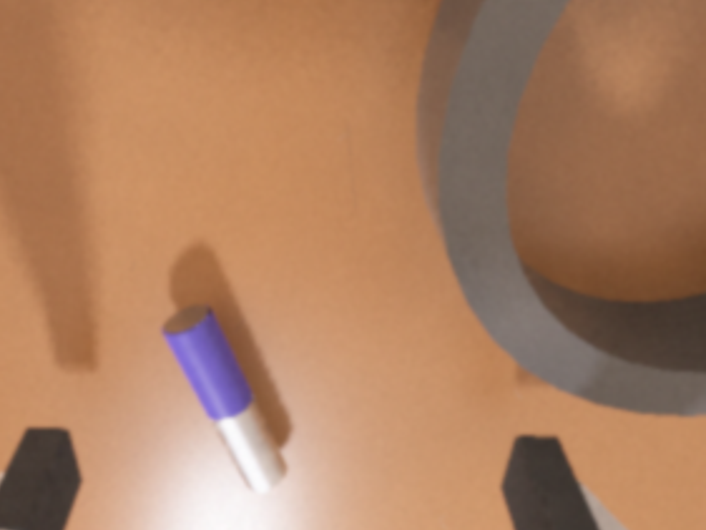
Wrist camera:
[INFO] the point at (275, 398) depth from viewpoint (cm): 14
[INFO] farther from camera (the point at (224, 516) vs the point at (533, 227)): point at (224, 516)
[INFO] est. distance the point at (646, 111) to the battery at (224, 395) (cm): 9
[INFO] farther-by the battery at (224, 395) vs the point at (141, 31) (cm): 2
[INFO] depth reading for the point at (297, 375) (cm): 14
[INFO] the point at (398, 151) observed depth (cm): 12
[INFO] the point at (275, 398) / the point at (398, 151) distance (cm): 6
